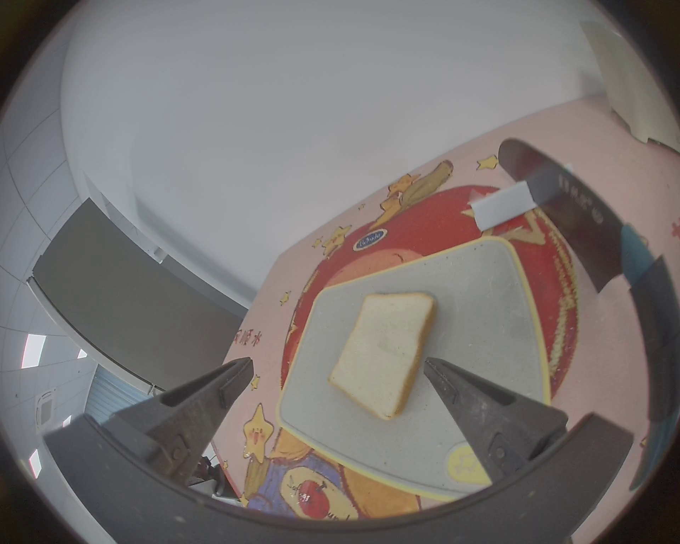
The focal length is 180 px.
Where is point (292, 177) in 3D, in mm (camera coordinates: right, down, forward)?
(-114, -230, 413)

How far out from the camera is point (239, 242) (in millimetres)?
672

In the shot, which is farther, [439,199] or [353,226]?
[353,226]

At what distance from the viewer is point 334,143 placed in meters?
0.329

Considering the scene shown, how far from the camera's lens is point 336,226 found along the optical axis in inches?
16.85

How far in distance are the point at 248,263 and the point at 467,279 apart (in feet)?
2.716

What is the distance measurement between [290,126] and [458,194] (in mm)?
347

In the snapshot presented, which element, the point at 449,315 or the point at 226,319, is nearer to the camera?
the point at 449,315

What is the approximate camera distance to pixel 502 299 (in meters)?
0.105

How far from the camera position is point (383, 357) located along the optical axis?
13.7 centimetres

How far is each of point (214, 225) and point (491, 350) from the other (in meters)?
0.836

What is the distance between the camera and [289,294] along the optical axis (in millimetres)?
383

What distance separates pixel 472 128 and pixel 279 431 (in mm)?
546

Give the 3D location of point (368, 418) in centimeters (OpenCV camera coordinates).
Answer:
(2.3, 11.6, 12.1)

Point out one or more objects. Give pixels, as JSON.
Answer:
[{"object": "knife", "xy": [567, 213]}]

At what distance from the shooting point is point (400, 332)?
0.141m

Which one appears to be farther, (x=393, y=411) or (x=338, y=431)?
(x=338, y=431)

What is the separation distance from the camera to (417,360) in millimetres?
120
